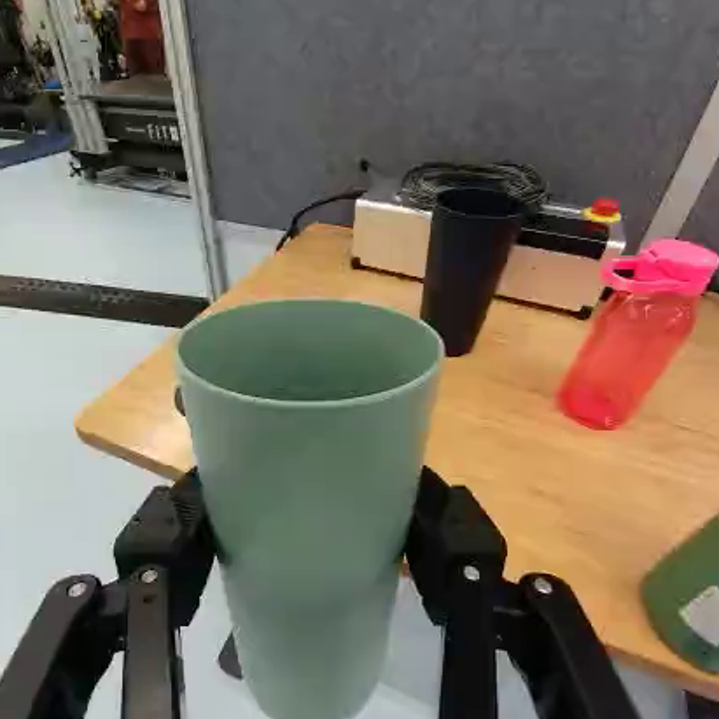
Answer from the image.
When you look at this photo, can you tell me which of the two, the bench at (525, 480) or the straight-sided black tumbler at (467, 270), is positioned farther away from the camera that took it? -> The straight-sided black tumbler.
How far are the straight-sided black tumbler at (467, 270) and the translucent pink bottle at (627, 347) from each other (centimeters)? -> 15.6cm.
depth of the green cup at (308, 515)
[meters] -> 0.112m.
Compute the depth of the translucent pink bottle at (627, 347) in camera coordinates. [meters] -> 0.354m.
